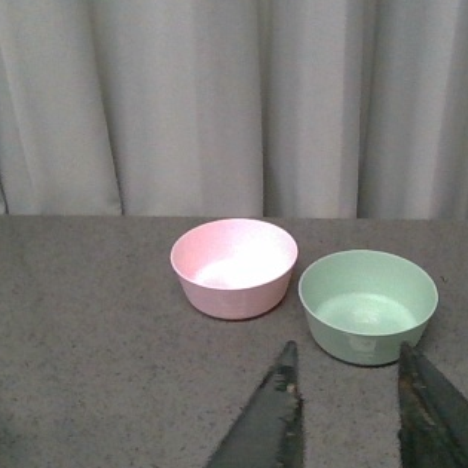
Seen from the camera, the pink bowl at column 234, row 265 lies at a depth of 61.7 cm.
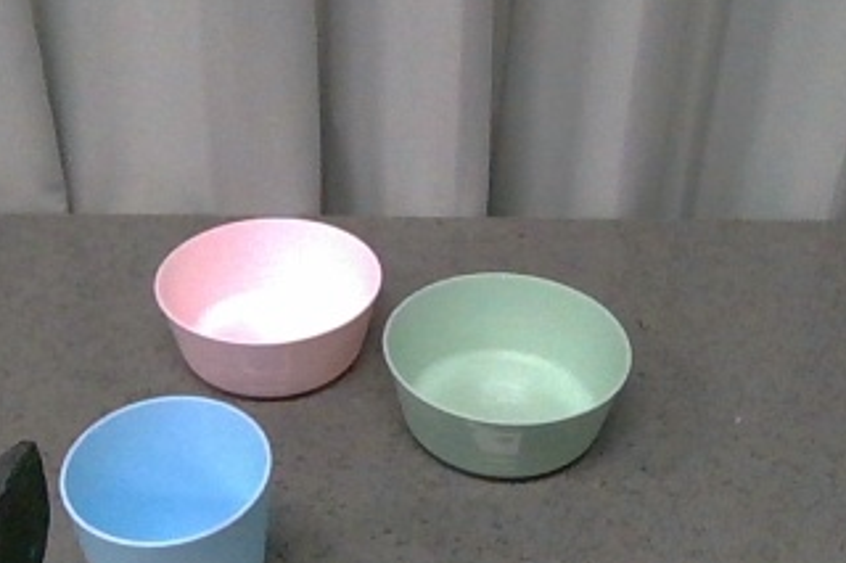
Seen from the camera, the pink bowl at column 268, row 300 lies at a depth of 61.6 cm.
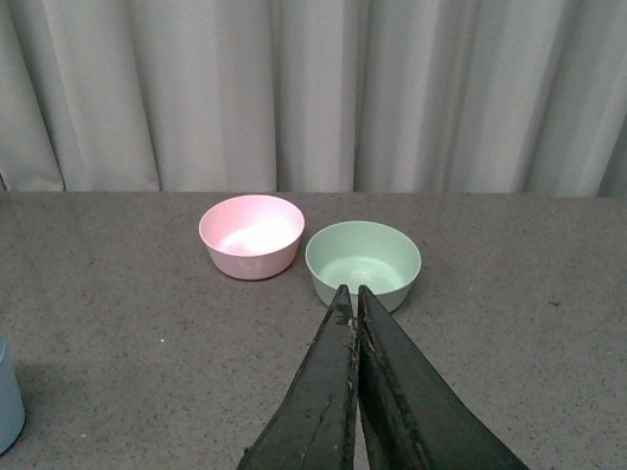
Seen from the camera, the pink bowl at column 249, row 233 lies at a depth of 59.5 cm.
